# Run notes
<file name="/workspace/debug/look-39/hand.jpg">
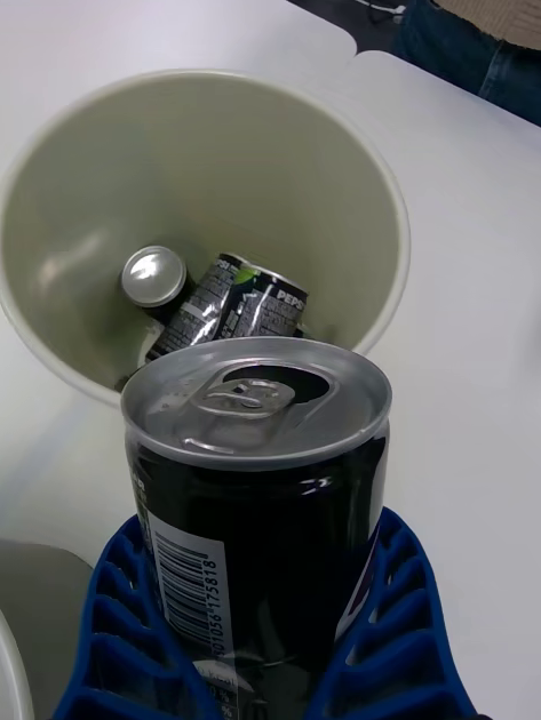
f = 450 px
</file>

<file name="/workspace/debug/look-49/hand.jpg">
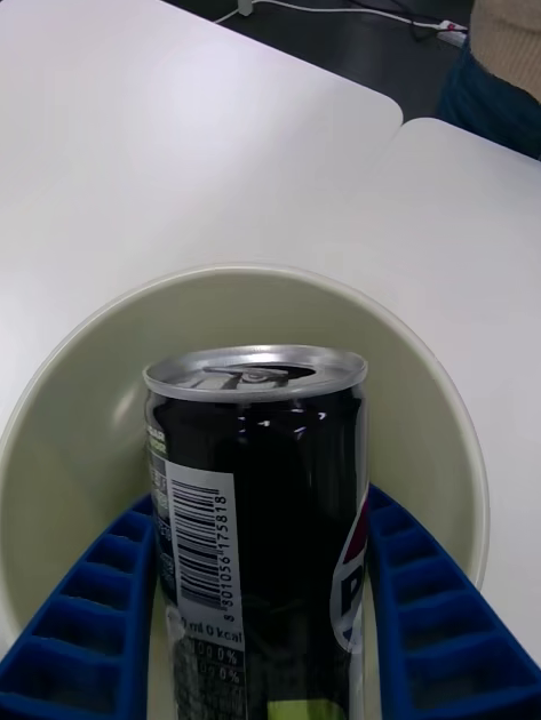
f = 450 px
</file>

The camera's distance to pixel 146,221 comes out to 512 mm.
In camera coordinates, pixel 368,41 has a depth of 1814 mm.
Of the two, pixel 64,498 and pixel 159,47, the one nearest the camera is pixel 64,498.
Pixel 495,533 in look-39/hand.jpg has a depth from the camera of 400 mm.
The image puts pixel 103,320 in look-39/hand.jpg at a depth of 338 mm.
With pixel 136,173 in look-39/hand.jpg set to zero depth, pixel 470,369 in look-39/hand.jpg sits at 160 mm.
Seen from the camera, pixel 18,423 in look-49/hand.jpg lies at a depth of 201 mm.
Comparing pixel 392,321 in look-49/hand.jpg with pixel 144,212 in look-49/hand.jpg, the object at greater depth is pixel 144,212 in look-49/hand.jpg.
